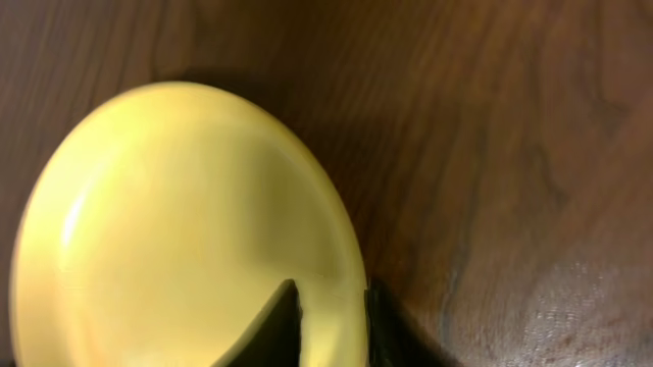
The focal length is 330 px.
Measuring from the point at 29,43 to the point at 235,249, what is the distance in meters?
0.208

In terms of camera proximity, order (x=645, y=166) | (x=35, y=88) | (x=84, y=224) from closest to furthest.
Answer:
1. (x=645, y=166)
2. (x=84, y=224)
3. (x=35, y=88)

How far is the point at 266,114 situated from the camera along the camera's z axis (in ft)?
0.493

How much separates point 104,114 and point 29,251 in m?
0.084

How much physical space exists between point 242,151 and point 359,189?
0.053 meters

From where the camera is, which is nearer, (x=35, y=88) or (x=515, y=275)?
(x=515, y=275)

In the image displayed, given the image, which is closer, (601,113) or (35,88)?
(601,113)

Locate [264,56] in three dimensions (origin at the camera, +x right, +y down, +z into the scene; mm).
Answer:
(-29, -62, 162)

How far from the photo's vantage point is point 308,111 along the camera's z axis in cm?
15.3

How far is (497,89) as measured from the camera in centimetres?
13.0

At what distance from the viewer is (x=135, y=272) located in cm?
16.4

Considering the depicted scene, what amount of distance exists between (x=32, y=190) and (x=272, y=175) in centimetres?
17.2

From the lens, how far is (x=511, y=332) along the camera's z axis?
0.122m

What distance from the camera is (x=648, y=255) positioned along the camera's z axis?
112 millimetres

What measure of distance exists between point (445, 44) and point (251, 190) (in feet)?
0.336

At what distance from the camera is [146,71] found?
0.184 metres

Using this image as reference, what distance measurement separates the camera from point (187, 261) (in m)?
0.154

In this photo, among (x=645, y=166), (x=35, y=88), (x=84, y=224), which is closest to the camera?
(x=645, y=166)

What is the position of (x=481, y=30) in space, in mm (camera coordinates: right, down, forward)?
(64, -62, 134)

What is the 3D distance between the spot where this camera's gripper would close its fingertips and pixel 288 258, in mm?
46

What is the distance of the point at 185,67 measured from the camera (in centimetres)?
17.7

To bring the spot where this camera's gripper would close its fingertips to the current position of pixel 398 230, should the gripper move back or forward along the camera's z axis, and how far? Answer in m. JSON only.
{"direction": "forward", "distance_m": 0.042}

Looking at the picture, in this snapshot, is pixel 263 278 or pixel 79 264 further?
pixel 79 264

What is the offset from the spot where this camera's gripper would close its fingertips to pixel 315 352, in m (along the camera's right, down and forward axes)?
(-0.003, 0.034, 0.039)

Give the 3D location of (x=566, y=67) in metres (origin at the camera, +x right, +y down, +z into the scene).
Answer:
(0.092, -0.043, 0.124)

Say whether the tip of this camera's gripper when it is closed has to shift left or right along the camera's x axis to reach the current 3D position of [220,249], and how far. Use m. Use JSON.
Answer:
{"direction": "left", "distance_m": 0.046}

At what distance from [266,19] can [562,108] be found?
0.136 metres
